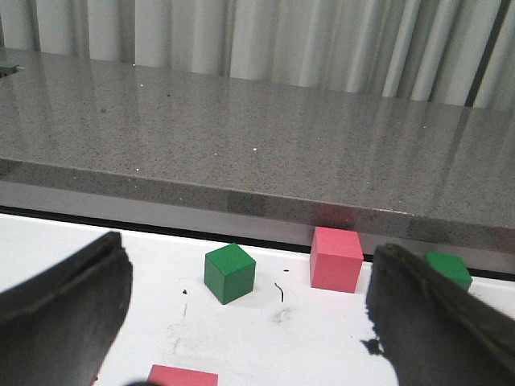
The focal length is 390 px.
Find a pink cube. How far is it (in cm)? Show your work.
Location: (336, 253)
Opposite edges: (332, 290), (340, 230)
Apparent size = √((340 − 332)² + (290 − 230)²) = 61 px
True size ≈ 8.2 cm
Depth = focal length × true size ÷ apparent size = 390 × 8.2 ÷ 61 = 52.4 cm
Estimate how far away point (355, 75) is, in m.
1.090
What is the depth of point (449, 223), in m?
0.554
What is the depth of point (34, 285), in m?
0.075
